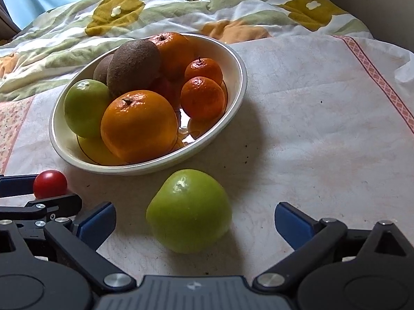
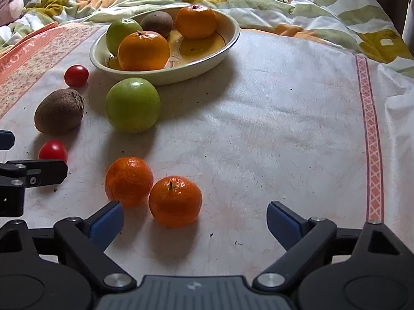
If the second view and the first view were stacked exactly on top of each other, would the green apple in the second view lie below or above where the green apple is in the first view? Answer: Above.
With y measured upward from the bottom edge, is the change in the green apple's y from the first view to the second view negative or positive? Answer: Positive.
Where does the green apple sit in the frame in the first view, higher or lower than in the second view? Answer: Lower.
